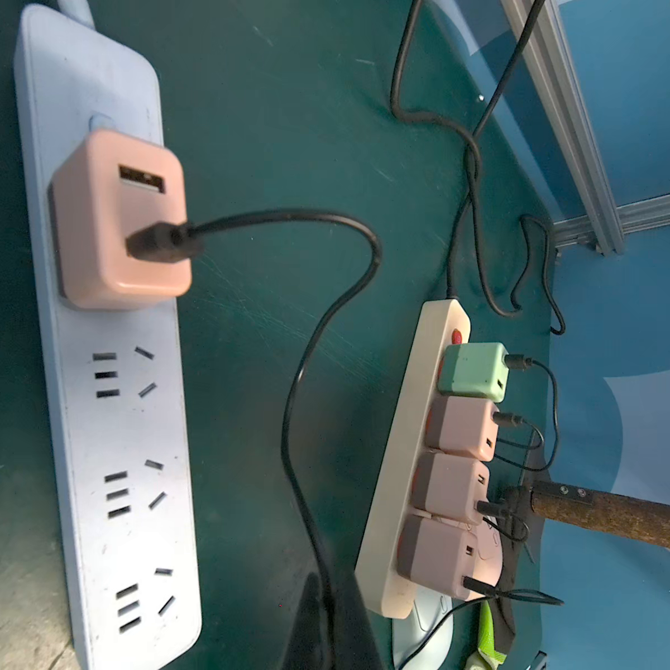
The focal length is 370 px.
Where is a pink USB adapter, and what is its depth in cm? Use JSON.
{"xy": [119, 220], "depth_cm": 9.8}
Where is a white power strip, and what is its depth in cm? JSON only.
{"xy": [124, 464], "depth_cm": 13.8}
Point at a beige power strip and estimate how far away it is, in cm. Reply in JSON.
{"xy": [403, 464], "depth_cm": 28.7}
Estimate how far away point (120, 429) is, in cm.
13.7
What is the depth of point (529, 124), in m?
0.469
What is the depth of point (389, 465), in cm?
29.3
